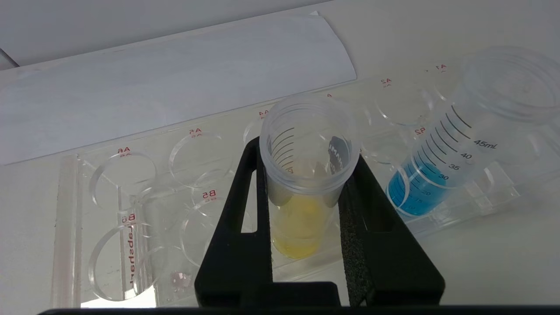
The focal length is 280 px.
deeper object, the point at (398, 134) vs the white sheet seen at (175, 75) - the white sheet seen at (175, 75)
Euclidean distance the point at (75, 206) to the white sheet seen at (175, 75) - 0.13 metres
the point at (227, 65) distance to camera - 0.26 metres
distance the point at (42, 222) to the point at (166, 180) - 0.09 metres
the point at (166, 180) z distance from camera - 0.21 metres
